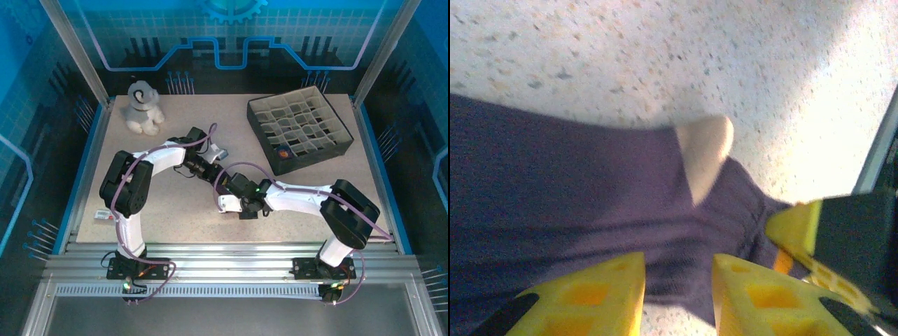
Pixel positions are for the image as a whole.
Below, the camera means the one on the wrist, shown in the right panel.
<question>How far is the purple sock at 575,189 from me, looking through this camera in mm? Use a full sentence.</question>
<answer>From the look of it, the purple sock at 575,189 is 112 millimeters from the camera.</answer>
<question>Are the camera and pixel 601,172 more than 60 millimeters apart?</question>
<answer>yep</answer>
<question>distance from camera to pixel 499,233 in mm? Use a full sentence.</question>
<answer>From the lens, pixel 499,233 is about 97 millimeters away.</answer>
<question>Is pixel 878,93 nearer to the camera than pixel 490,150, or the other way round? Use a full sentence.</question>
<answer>Of the two, pixel 490,150 and pixel 878,93, the one nearest the camera is pixel 490,150.</answer>
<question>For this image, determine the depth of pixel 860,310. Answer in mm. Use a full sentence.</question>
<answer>In this image, the depth of pixel 860,310 is roughly 147 millimeters.</answer>
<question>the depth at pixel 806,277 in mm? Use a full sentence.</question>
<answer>The distance between the lens and pixel 806,277 is 170 millimeters.</answer>
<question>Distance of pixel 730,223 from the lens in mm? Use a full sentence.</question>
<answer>From the look of it, pixel 730,223 is 176 millimeters from the camera.</answer>
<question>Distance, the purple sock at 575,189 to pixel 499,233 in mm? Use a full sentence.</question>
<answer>The purple sock at 575,189 and pixel 499,233 are 31 millimeters apart.</answer>
